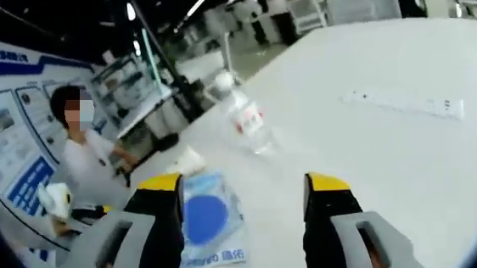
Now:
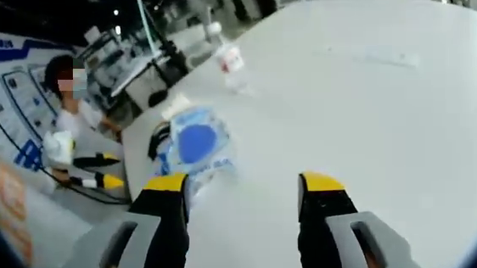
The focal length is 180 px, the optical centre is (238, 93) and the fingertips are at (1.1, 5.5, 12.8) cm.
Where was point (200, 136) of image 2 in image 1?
[209, 209]
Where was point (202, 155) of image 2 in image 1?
[210, 236]
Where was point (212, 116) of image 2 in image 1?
[223, 186]
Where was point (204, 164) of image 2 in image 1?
[212, 252]
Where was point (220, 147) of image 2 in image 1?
[231, 231]
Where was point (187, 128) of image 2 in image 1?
[194, 197]
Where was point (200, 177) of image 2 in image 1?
[207, 267]
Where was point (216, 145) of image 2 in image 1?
[226, 226]
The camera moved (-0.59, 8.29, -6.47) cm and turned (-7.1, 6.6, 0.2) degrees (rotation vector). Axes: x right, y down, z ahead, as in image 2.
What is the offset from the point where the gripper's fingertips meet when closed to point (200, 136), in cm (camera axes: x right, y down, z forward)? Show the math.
In image 1: (209, 209)
Lens distortion: too large to triangulate
Depth ≈ 33.1 cm
Right of the camera ≈ -7.2 cm
Down from the camera ≈ 8.1 cm
From the fingertips = (right, down, depth) - fingertips = (-7.2, 8.1, 33.1) - (1.1, 5.5, 12.8) = (-8.3, 2.6, 20.3) cm
If I closed now, would that point be between the fingertips? no
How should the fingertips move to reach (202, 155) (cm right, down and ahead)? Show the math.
In image 1: (210, 236)
Lens distortion: too large to triangulate
Depth ≈ 28.3 cm
Right of the camera ≈ -6.0 cm
Down from the camera ≈ 10.3 cm
From the fingertips = (right, down, depth) - fingertips = (-6.0, 10.3, 28.3) - (1.1, 5.5, 12.8) = (-7.1, 4.8, 15.5) cm
If I closed now, would that point be between the fingertips? no
